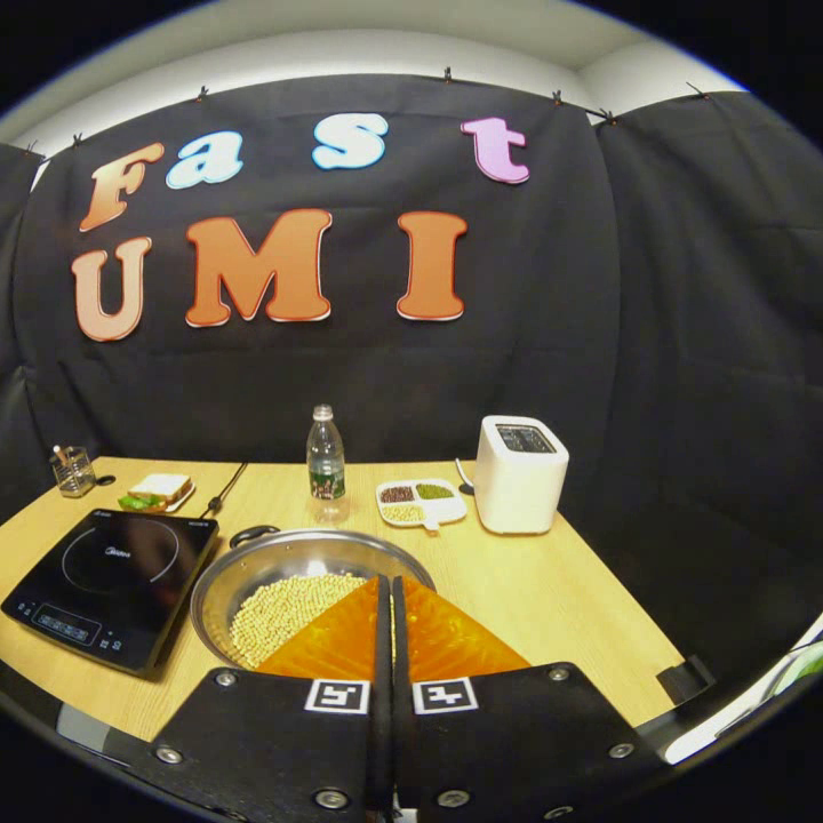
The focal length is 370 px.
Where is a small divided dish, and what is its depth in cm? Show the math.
Position in the image: (416, 501)
Opposite edges: (377, 504), (464, 504)
Size in pixels = 464 - 377 = 87 px
Physical size: about 15.3 cm
Depth = focal length * physical size / size in pixels = 370 * 15.3 / 87 = 65.1 cm
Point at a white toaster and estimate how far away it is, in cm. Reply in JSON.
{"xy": [518, 478], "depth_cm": 50.2}
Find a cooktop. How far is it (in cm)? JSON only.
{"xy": [102, 592], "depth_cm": 29.4}
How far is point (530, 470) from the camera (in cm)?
49.5
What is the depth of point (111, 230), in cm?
62.6
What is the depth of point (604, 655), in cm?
26.8
